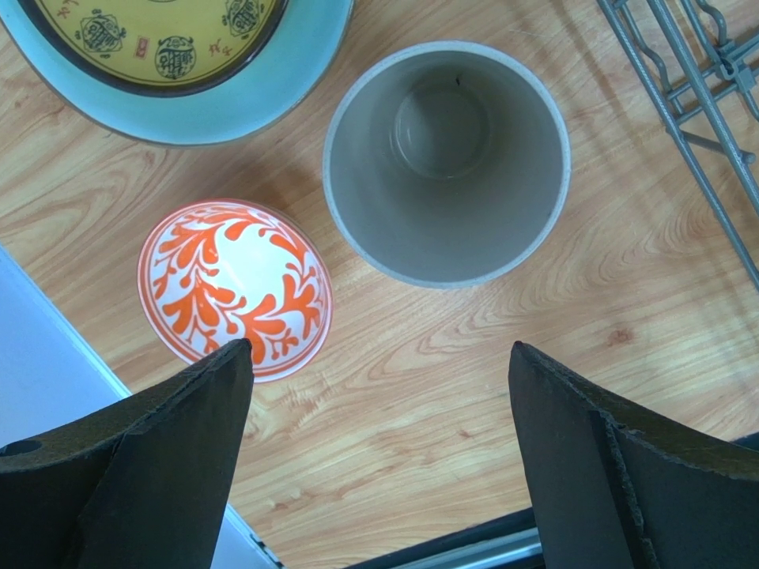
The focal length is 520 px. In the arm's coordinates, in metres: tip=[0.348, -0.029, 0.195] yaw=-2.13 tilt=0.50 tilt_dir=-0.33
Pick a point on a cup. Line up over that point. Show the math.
Cup: at (447, 155)
Spot straight below the gripper: (398, 285)
Gap right in the image ≈ 0.016 m
Gap up in the image ≈ 0.033 m
Image right, in the arm's axes = (cos(yaw), sin(yaw)) = (cos(-2.13), sin(-2.13)) = (-0.531, -0.848)
Image up, in the arm's axes = (-sin(yaw), cos(yaw)) = (0.848, -0.531)
Move = gap right × image right + gap up × image up = 0.016 × (-0.531, -0.848) + 0.033 × (0.848, -0.531) = (0.019, -0.031) m
Target = tip + move = (0.348, -0.029) + (0.019, -0.031) = (0.367, -0.060) m
Distance to move = √(0.019² + (-0.031)²) = 0.036 m
Lined up to begin with (within 0.02 m)? 0.036 ≥ 0.02, so no
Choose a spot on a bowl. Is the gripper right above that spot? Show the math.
Bowl: at (233, 277)
Spot straight below the gripper: (398, 285)
Gap right in the image ≈ -0.120 m
Gap up in the image ≈ -0.047 m
Image right, in the arm's axes = (cos(yaw), sin(yaw)) = (cos(-2.13), sin(-2.13)) = (-0.531, -0.848)
Image up, in the arm's axes = (-sin(yaw), cos(yaw)) = (0.848, -0.531)
Move = gap right × image right + gap up × image up = -0.120 × (-0.531, -0.848) + (-0.047) × (0.848, -0.531) = (0.024, 0.127) m
Target = tip + move = (0.348, -0.029) + (0.024, 0.127) = (0.372, 0.098) m
Distance to move = √(0.024² + 0.127²) = 0.129 m
Lined up (within 0.02 m)? 0.129 ≥ 0.02, so no
